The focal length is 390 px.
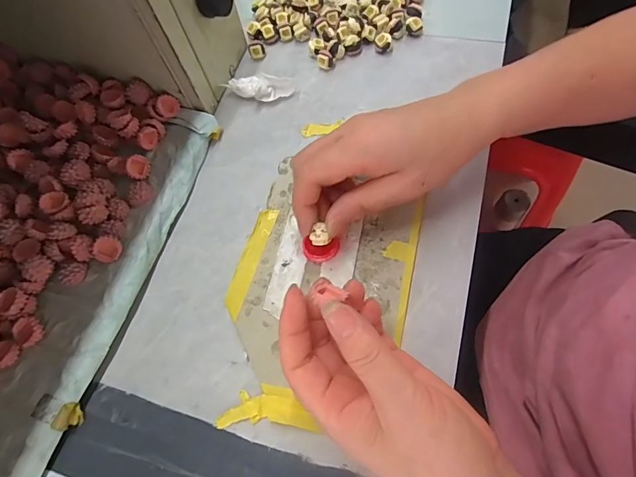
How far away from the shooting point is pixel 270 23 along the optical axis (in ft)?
1.30

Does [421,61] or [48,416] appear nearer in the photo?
[48,416]

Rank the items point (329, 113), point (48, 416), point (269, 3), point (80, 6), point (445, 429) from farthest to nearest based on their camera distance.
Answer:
point (269, 3) > point (329, 113) > point (80, 6) > point (48, 416) > point (445, 429)

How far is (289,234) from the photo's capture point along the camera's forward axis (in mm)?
301

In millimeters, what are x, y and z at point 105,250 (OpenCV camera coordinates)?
(-161, 9, 291)

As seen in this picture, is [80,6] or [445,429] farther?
[80,6]

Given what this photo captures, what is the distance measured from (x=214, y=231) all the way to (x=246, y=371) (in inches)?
4.50

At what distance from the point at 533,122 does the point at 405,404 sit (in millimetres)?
218

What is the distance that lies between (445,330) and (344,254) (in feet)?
0.29

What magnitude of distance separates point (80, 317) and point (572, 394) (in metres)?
0.37

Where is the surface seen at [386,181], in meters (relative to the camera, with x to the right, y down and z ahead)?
(0.045, -0.037, 0.251)

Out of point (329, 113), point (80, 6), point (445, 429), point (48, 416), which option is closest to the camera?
point (445, 429)

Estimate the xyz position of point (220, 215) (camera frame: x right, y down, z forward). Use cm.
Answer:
(-8.1, -1.9, 31.8)

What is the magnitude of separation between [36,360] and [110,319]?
55 mm

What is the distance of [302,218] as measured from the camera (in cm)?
26.0

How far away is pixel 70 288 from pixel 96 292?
0.87 inches

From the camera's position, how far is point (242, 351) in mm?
269

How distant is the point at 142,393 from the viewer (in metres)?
0.27

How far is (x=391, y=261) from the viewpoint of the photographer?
0.28m

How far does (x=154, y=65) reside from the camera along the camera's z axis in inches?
12.40

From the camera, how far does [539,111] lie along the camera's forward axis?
270 mm

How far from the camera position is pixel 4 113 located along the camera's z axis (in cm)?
32.8
